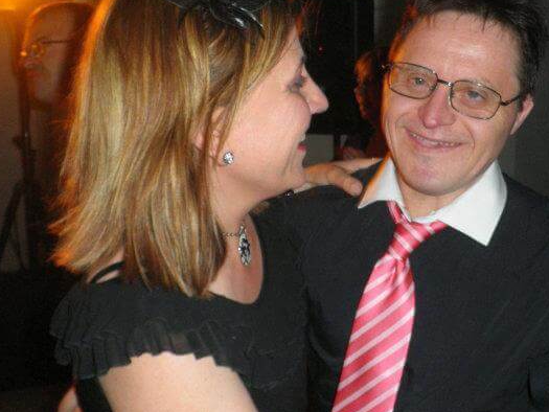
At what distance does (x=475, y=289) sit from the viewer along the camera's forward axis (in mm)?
1465

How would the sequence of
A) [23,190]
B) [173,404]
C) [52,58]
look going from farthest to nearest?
1. [23,190]
2. [52,58]
3. [173,404]

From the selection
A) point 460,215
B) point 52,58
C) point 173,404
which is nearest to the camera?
point 173,404

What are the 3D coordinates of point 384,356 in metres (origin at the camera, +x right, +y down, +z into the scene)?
(0.21, 0.28, 1.42)

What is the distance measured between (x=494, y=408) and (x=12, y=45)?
727cm

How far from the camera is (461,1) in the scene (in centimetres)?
156

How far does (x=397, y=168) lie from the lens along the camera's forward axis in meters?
1.64

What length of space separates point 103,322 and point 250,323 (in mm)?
252

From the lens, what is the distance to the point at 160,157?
1.21 meters

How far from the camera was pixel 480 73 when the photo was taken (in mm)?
1545

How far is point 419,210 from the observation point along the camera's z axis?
65.3 inches

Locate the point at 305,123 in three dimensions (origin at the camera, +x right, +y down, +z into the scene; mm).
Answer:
(55, -143, 1330)

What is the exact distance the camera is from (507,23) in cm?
156

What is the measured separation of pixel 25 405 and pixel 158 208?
11.8ft

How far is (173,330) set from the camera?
110 cm

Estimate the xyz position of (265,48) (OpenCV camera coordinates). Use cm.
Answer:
(-2, -26, 126)

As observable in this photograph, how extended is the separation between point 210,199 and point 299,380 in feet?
1.21

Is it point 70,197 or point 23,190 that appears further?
point 23,190

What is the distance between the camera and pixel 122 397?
1099 millimetres

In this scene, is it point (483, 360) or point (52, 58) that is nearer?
point (483, 360)

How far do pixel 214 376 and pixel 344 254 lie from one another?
595mm

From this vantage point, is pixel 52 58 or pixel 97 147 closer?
pixel 97 147

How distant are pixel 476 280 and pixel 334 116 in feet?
9.53
